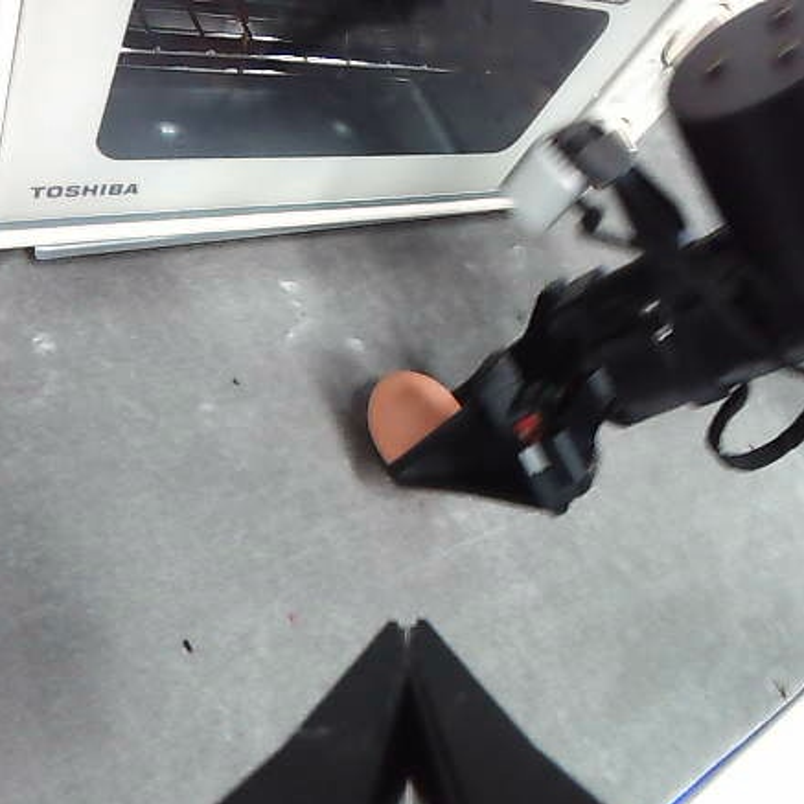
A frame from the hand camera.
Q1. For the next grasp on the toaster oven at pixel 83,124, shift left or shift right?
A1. Left.

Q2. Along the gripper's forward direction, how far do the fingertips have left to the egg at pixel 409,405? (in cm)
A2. About 25.2 cm.

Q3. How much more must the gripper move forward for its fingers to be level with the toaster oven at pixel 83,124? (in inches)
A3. About 7.9 in.

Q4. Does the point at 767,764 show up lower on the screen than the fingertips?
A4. Yes.

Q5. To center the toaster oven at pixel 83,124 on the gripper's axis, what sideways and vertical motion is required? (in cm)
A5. Left: 11.2 cm, up: 7.3 cm.

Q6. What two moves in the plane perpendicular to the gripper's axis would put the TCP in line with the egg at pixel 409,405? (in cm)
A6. Left: 0.1 cm, down: 4.5 cm.

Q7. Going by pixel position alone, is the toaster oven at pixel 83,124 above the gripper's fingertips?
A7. Yes.

